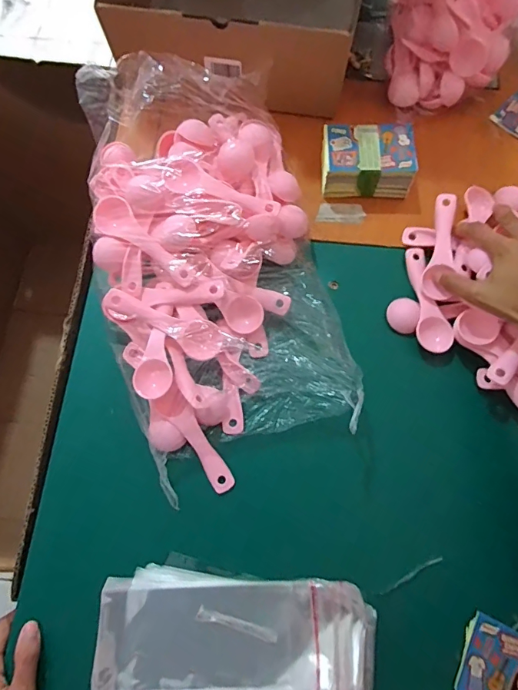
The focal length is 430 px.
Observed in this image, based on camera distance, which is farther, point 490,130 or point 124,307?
point 490,130

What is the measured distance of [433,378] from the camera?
0.412 metres

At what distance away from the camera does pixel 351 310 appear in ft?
1.432

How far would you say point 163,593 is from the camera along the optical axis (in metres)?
0.347

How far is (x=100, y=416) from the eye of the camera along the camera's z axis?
412 mm

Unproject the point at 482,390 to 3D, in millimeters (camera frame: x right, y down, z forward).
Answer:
(215, 44, 411)

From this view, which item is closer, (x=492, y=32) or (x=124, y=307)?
(x=124, y=307)

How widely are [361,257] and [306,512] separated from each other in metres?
0.264

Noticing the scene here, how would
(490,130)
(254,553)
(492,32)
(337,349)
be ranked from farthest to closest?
(490,130) → (492,32) → (337,349) → (254,553)

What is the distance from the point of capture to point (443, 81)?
1.563 ft

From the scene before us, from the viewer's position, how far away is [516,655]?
0.339 meters

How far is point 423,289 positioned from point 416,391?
0.341 ft

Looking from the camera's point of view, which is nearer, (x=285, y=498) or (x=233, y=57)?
(x=285, y=498)

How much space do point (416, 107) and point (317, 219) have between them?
0.605 ft

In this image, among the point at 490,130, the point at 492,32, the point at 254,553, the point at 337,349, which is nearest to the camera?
the point at 254,553

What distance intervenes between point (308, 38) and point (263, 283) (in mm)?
236

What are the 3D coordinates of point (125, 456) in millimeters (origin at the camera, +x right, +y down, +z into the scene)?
(-126, 105, 403)

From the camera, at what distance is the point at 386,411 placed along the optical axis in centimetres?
40.7

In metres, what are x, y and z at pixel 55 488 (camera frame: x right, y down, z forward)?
(-0.186, 0.131, 0.391)

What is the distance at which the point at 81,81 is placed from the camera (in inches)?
16.58

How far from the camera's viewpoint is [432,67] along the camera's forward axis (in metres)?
0.482

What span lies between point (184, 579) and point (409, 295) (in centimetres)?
33.7

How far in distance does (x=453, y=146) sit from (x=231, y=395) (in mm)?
382
